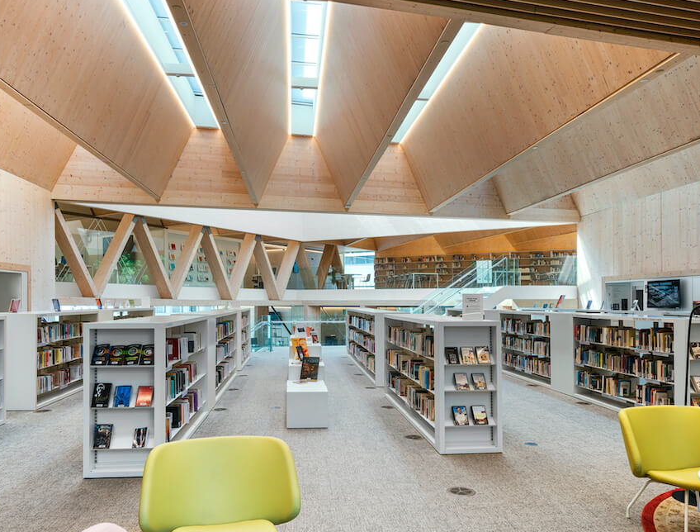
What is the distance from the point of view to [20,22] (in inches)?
217

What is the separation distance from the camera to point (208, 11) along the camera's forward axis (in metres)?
5.26

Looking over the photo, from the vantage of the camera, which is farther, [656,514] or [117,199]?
[117,199]

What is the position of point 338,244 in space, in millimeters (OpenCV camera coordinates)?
(-561, -933, 24308)

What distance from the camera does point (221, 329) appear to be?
9.91 m

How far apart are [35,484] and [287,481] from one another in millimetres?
3271

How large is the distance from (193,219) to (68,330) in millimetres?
6134

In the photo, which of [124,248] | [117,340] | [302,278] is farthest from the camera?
[302,278]

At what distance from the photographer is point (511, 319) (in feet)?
41.5

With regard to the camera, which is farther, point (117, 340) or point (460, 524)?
point (117, 340)

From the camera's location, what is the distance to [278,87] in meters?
9.02

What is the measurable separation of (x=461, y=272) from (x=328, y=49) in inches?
446

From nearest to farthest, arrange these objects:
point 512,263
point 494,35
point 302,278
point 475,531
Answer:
point 475,531 → point 494,35 → point 512,263 → point 302,278

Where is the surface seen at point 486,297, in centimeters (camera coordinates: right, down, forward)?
(421, 102, 1668)

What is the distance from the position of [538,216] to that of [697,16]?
433 inches

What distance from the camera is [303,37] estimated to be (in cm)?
830

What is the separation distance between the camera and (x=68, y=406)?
829cm

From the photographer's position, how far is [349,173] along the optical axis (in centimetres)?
1070

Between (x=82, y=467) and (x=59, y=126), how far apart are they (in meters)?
4.57

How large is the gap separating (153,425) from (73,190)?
7813mm

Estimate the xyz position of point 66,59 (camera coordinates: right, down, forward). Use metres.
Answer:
(-3.47, -2.52, 6.35)

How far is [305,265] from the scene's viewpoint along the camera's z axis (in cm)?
2152

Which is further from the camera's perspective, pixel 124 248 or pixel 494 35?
pixel 124 248
